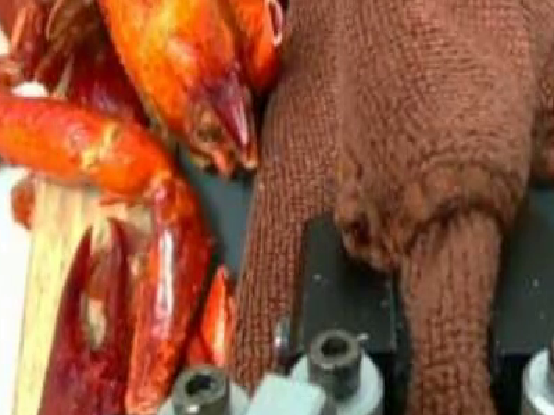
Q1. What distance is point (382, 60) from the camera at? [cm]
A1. 12 cm

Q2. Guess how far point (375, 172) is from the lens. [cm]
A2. 11 cm

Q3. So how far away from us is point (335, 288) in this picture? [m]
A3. 0.11 m

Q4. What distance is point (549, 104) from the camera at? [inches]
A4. 5 in

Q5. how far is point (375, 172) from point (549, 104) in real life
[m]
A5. 0.05 m

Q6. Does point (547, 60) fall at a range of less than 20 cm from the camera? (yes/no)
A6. yes

